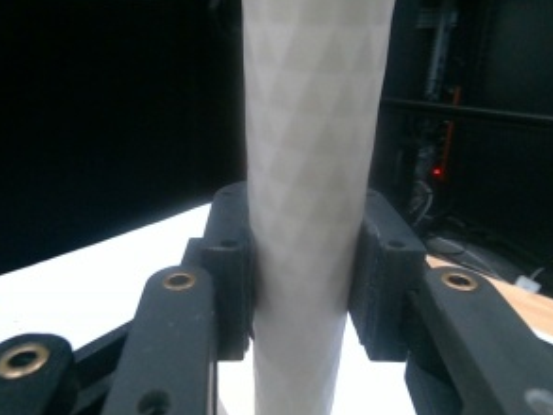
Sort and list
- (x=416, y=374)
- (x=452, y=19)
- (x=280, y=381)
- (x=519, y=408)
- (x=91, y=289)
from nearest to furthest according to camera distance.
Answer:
(x=519, y=408) < (x=416, y=374) < (x=280, y=381) < (x=91, y=289) < (x=452, y=19)

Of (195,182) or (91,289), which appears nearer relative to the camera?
(91,289)

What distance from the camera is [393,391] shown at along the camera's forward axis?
0.962 ft

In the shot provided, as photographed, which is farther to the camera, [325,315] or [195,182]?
[195,182]

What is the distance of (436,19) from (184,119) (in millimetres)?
1210

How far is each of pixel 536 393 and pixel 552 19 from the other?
1906 millimetres

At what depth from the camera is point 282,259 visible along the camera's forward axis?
82mm

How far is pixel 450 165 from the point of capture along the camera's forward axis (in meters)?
1.90

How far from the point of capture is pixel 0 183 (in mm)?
936

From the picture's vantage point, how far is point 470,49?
1.78m

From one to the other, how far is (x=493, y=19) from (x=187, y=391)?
80.43 inches

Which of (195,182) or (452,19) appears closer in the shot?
(195,182)

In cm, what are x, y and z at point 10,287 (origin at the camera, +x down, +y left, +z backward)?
(8.0, 26.6, -39.9)

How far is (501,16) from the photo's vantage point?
167.0 cm

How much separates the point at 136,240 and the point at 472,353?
0.48 m

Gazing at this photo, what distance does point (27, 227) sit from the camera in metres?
1.00

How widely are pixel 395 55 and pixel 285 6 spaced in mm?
1444

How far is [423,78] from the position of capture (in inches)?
74.12

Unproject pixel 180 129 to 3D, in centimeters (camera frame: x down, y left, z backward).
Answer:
(-24.4, 30.0, -126.5)

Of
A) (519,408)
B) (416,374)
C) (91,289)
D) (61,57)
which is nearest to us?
(519,408)

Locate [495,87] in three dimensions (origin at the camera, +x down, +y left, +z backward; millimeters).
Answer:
(-509, -927, -1763)

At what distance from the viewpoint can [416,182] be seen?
1887 millimetres

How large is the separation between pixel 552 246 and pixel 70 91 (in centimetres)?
169.8
